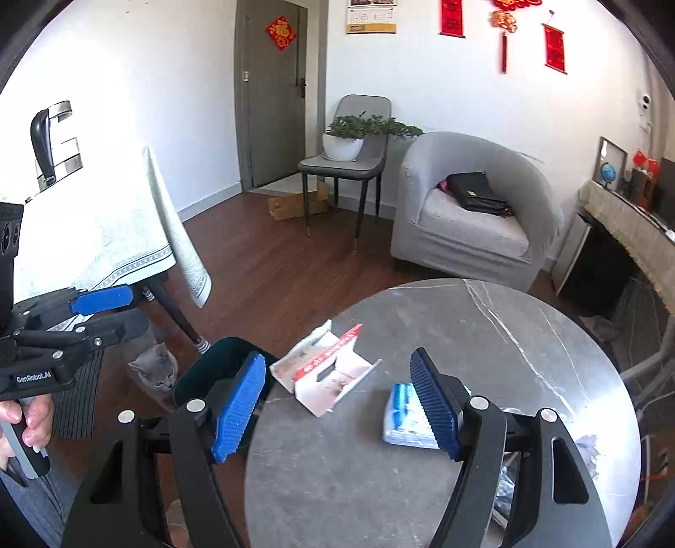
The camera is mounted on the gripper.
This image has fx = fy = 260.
what is distance of the surface at 541,216 to the camera
(A) 48 cm
(B) 75 cm
=> (B) 75 cm
How far away does the surface at 426,484 sit from the point where this was shot?
(A) 15 cm
(B) 45 cm
(C) 25 cm
(D) 78 cm
=> (A) 15 cm
Guess how far the surface at 135,406 is from the lens.
(A) 9 cm
(B) 18 cm
(C) 61 cm
(D) 33 cm
=> (C) 61 cm
Give me the depth of the surface at 425,96.
(A) 247 cm
(B) 113 cm
=> (B) 113 cm
Estimate how far from the lens the surface at 385,424 is.
(A) 26 cm
(B) 17 cm
(C) 40 cm
=> (B) 17 cm
I'm trying to figure out if the surface at 506,302 or the surface at 309,405 is closer to the camera. Which?
(A) the surface at 309,405
(B) the surface at 506,302
=> (A) the surface at 309,405
How far is the surface at 135,406 located from the surface at 541,216?
(A) 98 cm
(B) 164 cm
=> (B) 164 cm
